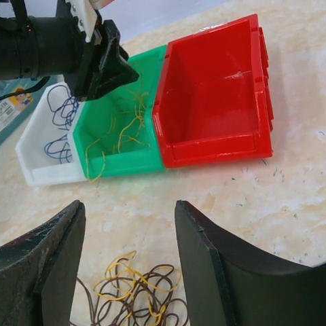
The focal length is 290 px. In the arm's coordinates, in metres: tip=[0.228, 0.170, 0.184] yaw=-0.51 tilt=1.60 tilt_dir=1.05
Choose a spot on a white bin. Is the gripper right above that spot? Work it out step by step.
White bin: at (41, 159)
Going straight down, the gripper lands at: (226, 301)
Error right in the picture ≈ -0.248 m
Error up in the picture ≈ 0.245 m
Picture right, in the arm's axes = (cos(yaw), sin(yaw)) = (cos(-0.51), sin(-0.51)) = (0.873, -0.488)
Picture up, in the arm's axes = (-sin(yaw), cos(yaw)) = (0.488, 0.873)
Move = error right * picture right + error up * picture up = -0.248 * (0.873, -0.488) + 0.245 * (0.488, 0.873) = (-0.097, 0.335) m
New position = tip + move = (0.228, 0.170) + (-0.097, 0.335) = (0.131, 0.505) m
Distance to move = sqrt((-0.097)^2 + 0.335^2) = 0.349 m
Lined up (within 0.02 m)? 0.349 >= 0.02, so no
